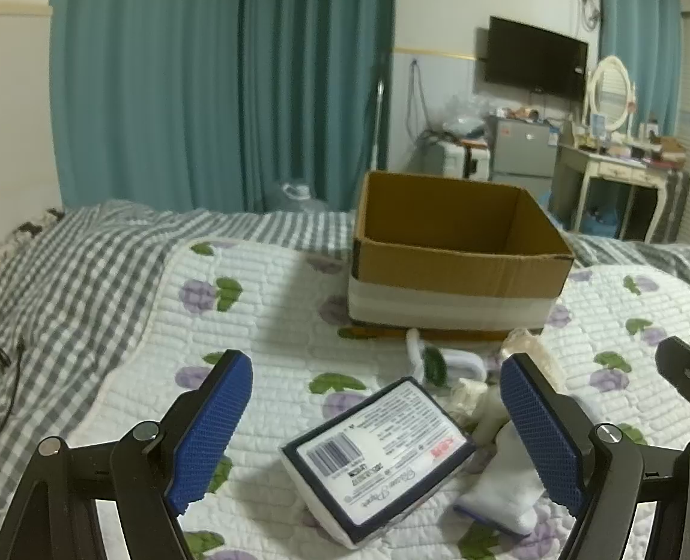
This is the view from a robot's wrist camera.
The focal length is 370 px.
Q: How far off is the open cardboard box at column 460, row 263 from whoever took this picture, in inches? Reply in plain English.
A: Somewhere near 12.4 in.
Q: what depth is the white sock at column 502, row 491 at
(Unit: inches) Reply in plain English.
A: 8.0 in, roughly.
Q: Find how much deeper the point at column 616, row 96 is than the barcode label at column 334, row 455 in this image. (Unit: inches) Reply in plain English.
A: It's 61.3 in deeper.
Q: I want to know how far the open cardboard box at column 460, row 263 is from the white sock at column 502, row 491. (Unit: inches) Reply in plain English.
A: Close to 7.6 in.
